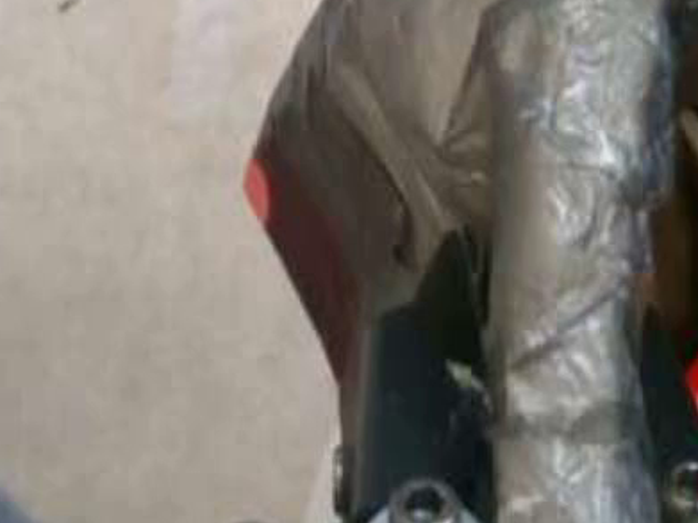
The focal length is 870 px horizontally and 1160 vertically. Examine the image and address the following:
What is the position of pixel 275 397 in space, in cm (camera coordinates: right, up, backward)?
(-4.6, -6.6, -56.8)

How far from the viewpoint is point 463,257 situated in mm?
123

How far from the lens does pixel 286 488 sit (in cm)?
53.8

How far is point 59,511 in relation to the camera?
20.84 inches

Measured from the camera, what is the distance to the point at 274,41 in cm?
72.3

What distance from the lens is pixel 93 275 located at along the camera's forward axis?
612 mm

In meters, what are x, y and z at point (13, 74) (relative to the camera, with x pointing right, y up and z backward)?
(-0.262, 0.110, -0.704)

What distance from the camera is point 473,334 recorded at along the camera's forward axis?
118mm

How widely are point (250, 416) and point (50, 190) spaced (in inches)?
8.23

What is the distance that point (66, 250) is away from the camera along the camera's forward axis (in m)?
0.622

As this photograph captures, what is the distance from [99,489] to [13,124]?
0.828 feet

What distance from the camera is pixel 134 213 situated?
63.8cm

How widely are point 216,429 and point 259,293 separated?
83 millimetres

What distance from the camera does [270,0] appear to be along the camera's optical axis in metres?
0.750

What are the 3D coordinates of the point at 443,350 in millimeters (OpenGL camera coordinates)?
(13, -9, -116)
